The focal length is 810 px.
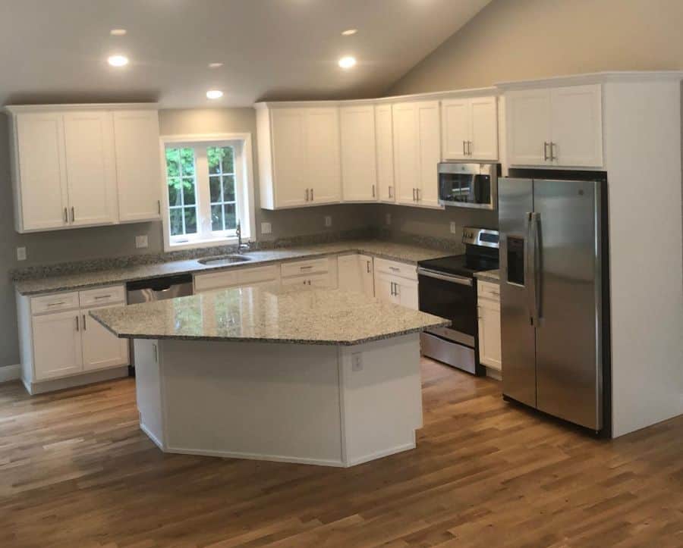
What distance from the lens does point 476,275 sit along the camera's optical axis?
640 cm

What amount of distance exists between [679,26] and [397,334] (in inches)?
111

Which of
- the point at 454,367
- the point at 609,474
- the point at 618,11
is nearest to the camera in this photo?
the point at 609,474

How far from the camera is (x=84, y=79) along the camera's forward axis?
256 inches

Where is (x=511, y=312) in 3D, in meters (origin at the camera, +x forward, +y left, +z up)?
(5.75, -1.20, -0.27)

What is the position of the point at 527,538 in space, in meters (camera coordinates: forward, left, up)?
(4.02, -0.92, -1.31)

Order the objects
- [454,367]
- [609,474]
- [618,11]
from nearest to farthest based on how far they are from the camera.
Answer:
[609,474] → [618,11] → [454,367]

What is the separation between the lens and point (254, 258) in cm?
768

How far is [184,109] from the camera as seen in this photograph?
7.59 metres

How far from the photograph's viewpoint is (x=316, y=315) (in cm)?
507

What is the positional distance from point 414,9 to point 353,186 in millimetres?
2034

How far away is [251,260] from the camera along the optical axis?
7551 mm

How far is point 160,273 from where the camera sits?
278 inches

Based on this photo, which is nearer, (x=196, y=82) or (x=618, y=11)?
(x=618, y=11)

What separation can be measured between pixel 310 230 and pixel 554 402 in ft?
12.1

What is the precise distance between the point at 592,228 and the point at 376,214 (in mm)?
3903

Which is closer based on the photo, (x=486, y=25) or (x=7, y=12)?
(x=7, y=12)

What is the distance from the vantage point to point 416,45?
7320 millimetres

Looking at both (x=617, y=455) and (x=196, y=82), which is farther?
(x=196, y=82)

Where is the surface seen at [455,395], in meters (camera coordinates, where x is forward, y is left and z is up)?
(6.21, -0.87, -0.93)

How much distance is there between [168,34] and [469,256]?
3128mm

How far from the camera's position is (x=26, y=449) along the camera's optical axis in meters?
5.52

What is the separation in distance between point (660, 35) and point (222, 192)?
431 centimetres
